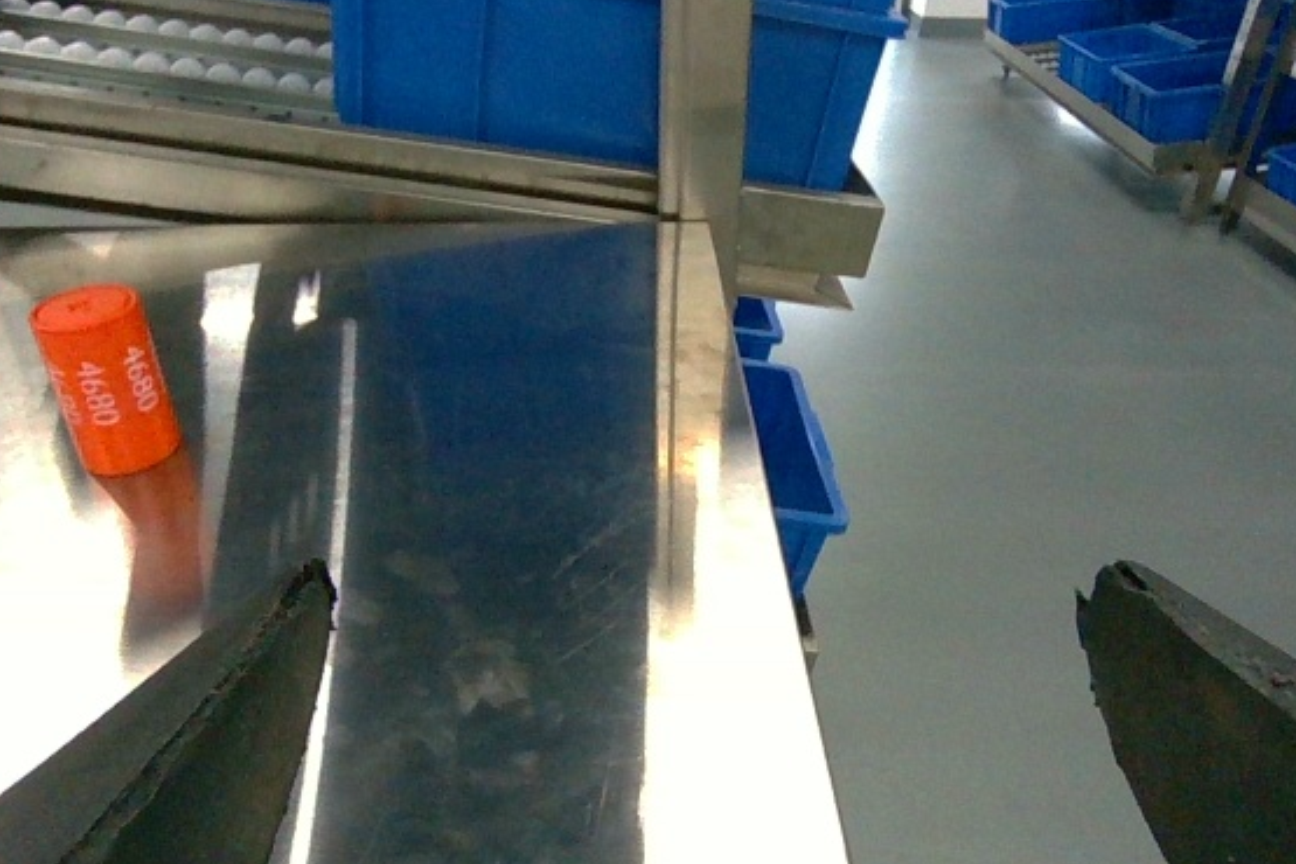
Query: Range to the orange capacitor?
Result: 421 mm.
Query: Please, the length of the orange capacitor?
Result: 93 mm.
